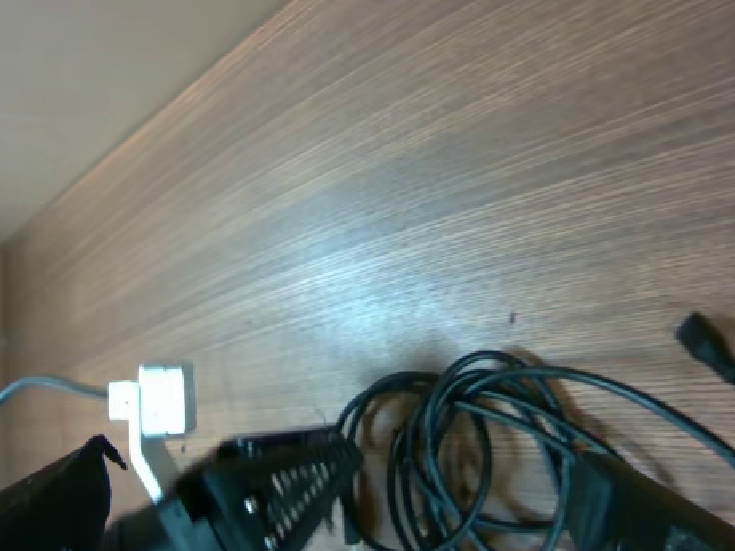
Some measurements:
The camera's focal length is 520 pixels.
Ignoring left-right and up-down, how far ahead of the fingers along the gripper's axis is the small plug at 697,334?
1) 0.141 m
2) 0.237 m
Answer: 1
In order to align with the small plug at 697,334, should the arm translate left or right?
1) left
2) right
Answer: 2
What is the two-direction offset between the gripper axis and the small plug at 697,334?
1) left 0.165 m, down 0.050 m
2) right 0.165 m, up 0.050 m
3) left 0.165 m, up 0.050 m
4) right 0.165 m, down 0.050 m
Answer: 4
